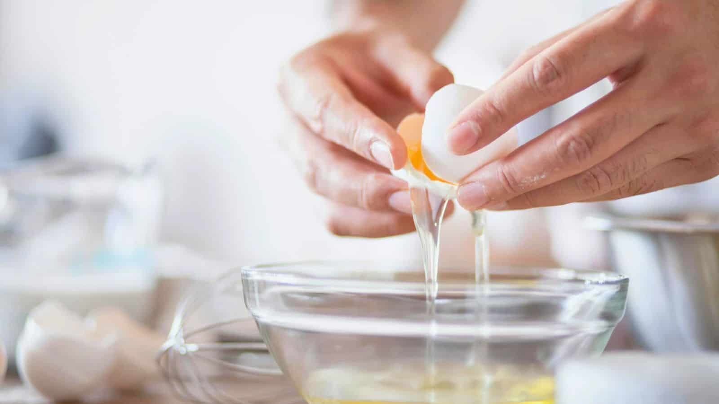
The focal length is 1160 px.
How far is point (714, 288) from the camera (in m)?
0.623
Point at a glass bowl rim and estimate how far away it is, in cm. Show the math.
Pixel: (383, 285)
Edge pixels: (231, 271), (628, 279)
Apparent size = sqrt((628 - 231)^2 + (279 - 271)^2) = 397 px
Actual size: about 18.0 cm
Depth = focal length * actual size / apparent size = 1160 * 18.0 / 397 = 52.6 cm
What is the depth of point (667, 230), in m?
0.627
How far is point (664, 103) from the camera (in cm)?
50.6
